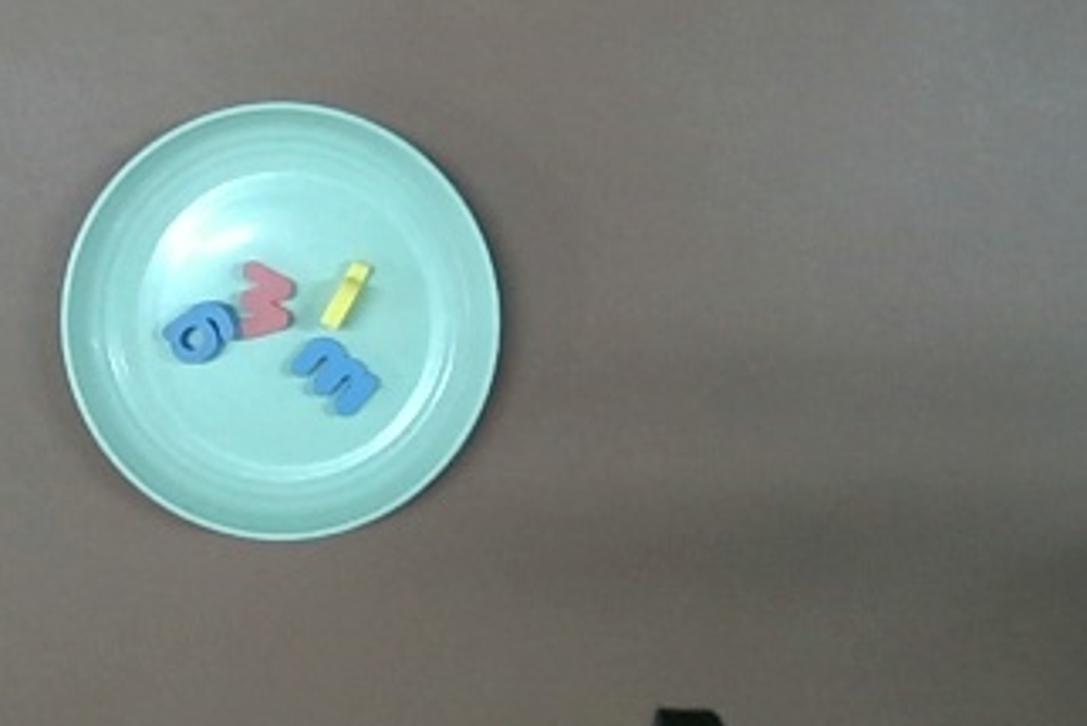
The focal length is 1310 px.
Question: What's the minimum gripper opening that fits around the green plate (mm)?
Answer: Close to 199 mm.

